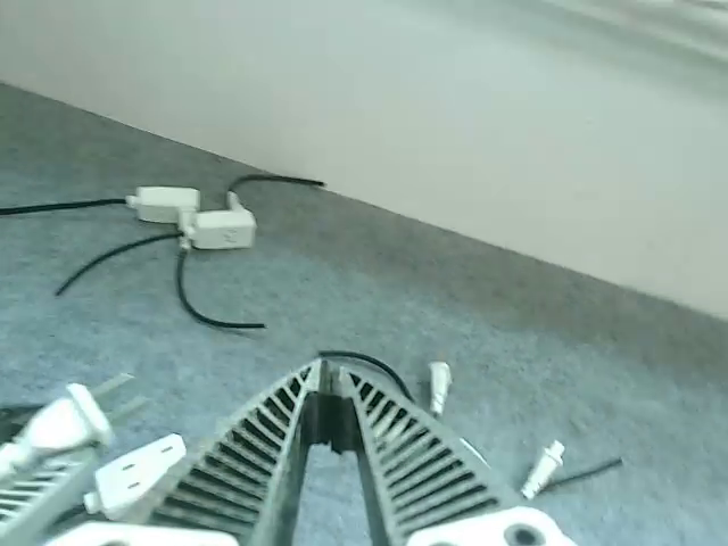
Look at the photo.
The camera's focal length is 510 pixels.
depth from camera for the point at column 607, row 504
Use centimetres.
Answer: Around 37.7 cm.
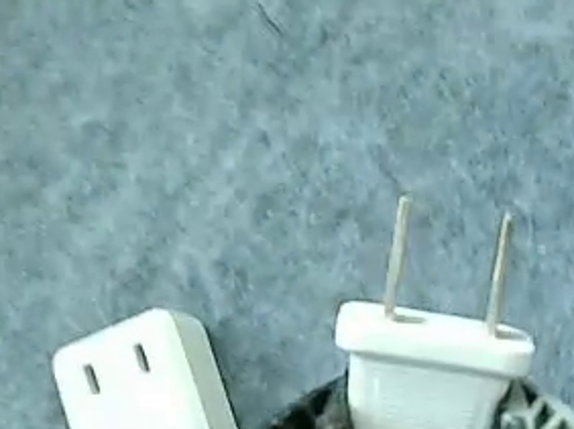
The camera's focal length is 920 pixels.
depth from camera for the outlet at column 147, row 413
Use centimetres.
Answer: Around 19.7 cm.
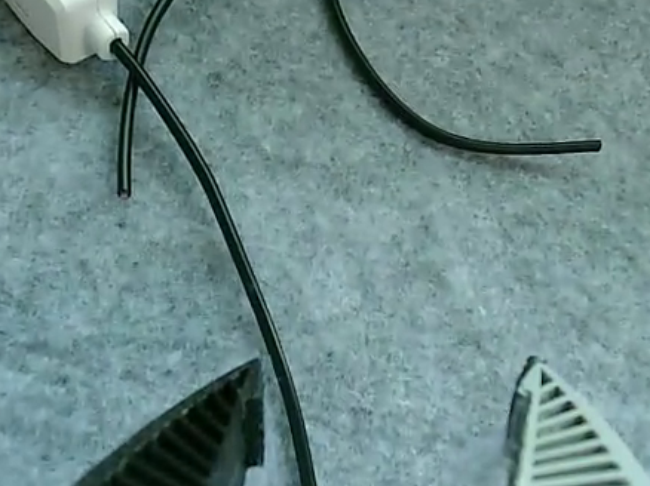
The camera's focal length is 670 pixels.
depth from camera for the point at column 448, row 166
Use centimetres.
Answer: Around 21.4 cm.
